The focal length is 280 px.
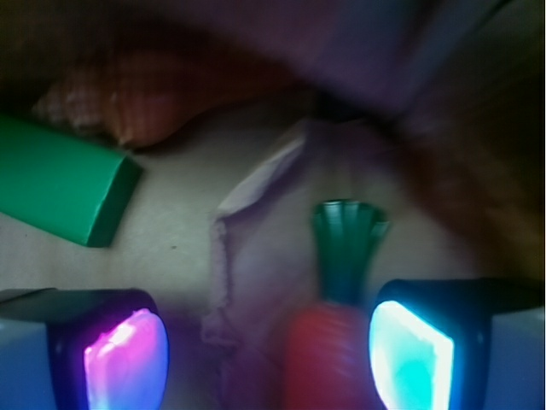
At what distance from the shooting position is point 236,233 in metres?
0.10

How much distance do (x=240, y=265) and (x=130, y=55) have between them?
0.234 ft

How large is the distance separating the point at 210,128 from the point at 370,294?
8.2 centimetres

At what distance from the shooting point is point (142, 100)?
0.258ft

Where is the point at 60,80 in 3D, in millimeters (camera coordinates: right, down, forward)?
(-60, -39, 80)

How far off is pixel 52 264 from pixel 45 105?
5.1 cm

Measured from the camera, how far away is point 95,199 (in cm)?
8.1

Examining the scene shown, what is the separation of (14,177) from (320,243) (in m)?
0.10

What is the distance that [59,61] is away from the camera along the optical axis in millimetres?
82

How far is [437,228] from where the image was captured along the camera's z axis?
10.3 cm

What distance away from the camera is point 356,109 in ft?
0.34

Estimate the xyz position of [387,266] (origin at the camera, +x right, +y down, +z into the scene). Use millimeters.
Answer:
(46, 21, 100)

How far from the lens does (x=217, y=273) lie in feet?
0.31

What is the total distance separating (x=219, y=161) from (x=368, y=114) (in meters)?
0.06

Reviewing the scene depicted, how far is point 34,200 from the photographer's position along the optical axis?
0.08 metres

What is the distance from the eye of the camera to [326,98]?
0.346 ft

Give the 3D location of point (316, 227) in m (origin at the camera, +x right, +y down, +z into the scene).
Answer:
(0.020, 0.007, 0.100)
